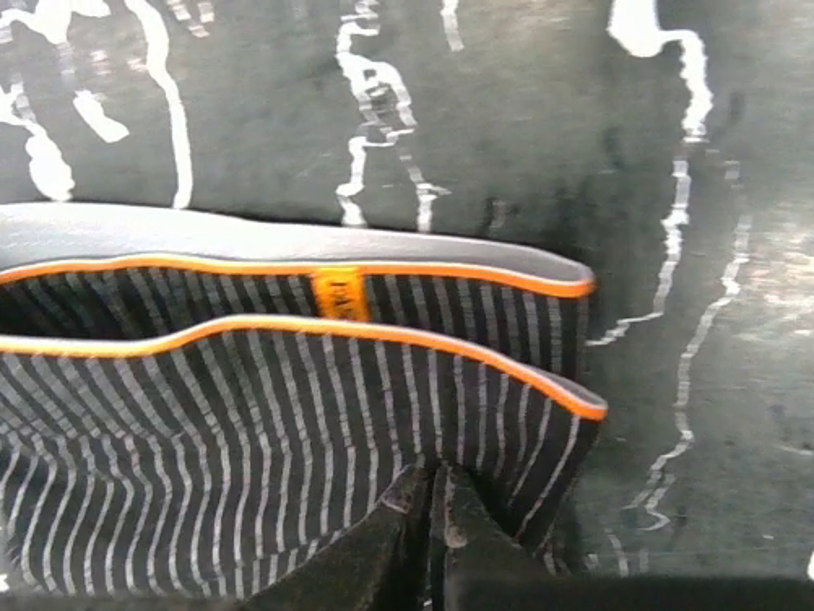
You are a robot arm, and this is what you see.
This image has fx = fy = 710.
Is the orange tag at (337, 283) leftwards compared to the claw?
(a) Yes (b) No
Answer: a
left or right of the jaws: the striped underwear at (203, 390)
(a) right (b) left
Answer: b
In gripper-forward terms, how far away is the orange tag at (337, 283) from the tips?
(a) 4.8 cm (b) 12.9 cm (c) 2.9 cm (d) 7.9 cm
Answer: c
